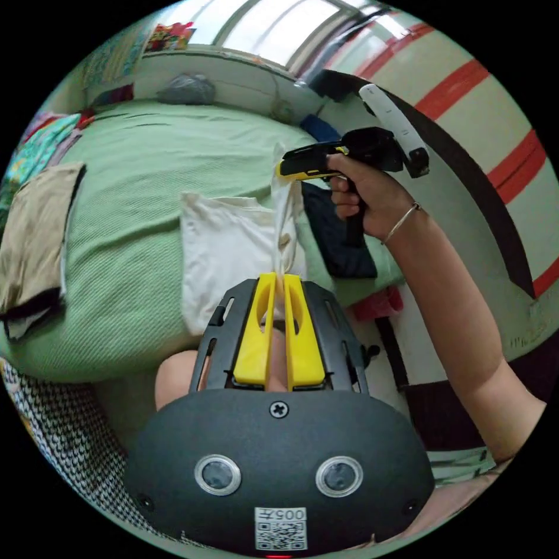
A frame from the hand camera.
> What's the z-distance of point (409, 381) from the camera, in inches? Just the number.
38.7
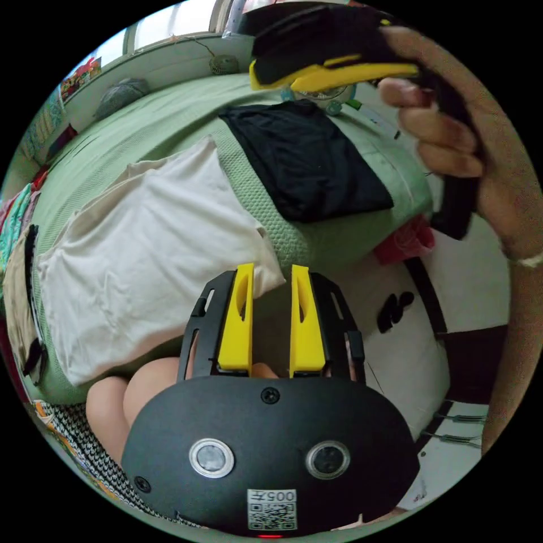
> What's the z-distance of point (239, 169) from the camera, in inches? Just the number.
8.7
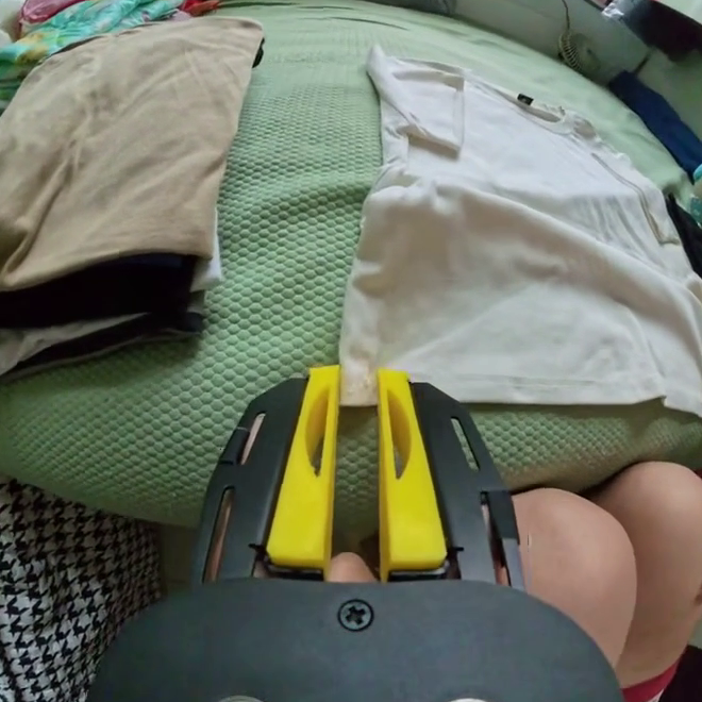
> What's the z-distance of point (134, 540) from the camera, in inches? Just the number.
14.8
